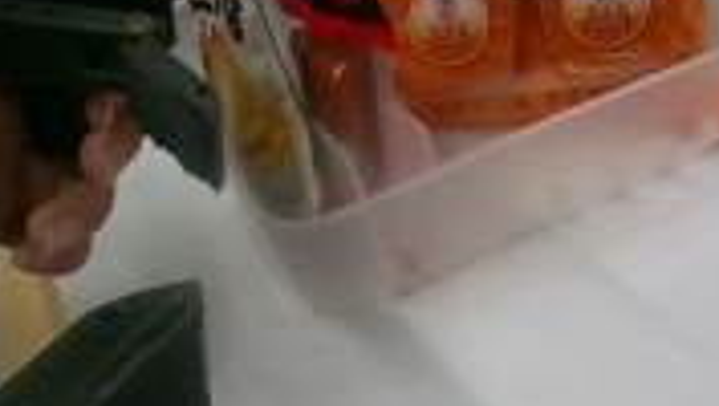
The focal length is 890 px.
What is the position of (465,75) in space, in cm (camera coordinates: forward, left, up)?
(39.7, -4.8, 5.6)

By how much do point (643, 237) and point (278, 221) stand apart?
0.140m

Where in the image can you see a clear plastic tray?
(521, 180)

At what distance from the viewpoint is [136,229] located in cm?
43.4

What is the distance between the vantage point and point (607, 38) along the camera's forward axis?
376mm

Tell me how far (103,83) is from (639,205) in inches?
8.36

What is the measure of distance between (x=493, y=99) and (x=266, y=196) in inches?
4.97

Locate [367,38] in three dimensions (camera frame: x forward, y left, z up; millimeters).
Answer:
(305, -4, 54)

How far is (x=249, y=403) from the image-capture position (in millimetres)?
312

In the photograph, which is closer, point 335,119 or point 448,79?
point 335,119

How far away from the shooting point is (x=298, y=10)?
33.8 centimetres

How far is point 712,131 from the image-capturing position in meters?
0.362

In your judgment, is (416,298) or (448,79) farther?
(448,79)

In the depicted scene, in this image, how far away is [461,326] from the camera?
1.044 feet

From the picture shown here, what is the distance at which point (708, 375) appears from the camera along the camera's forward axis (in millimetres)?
269

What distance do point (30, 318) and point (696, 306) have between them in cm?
29.4

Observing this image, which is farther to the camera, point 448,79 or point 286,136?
point 448,79

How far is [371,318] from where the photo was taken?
0.335 meters
